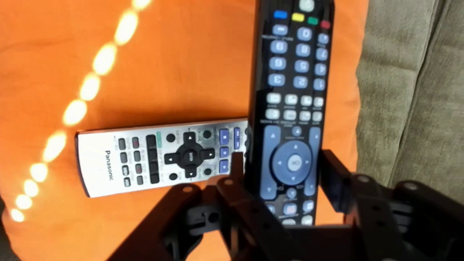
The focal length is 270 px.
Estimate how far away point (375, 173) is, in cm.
52.3
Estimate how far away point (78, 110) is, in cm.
19.3
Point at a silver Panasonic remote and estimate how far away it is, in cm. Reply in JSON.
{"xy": [98, 163], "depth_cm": 18.7}
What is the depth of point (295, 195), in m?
0.154
